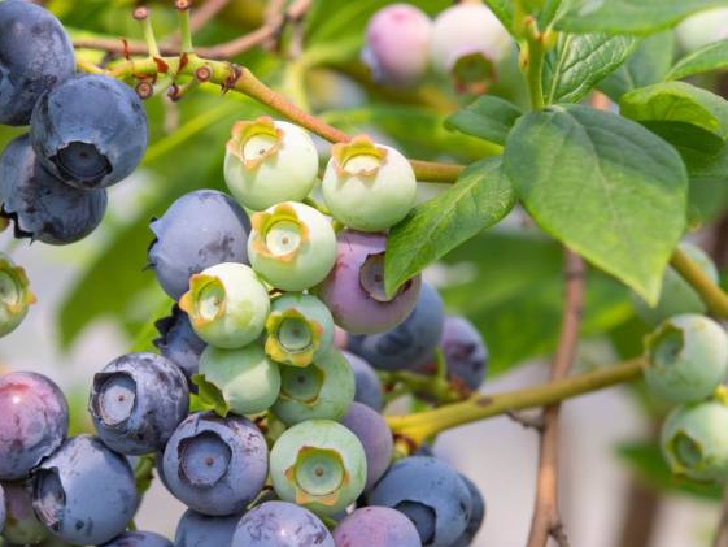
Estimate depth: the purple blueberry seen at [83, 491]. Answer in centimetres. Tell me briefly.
Looks like 21.9 centimeters.
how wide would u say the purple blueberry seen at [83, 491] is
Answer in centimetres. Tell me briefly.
Roughly 1.5 centimeters.
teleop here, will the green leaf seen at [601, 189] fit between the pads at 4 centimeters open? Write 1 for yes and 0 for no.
1
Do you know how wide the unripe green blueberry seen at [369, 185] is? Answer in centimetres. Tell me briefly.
Just about 1.2 centimeters.
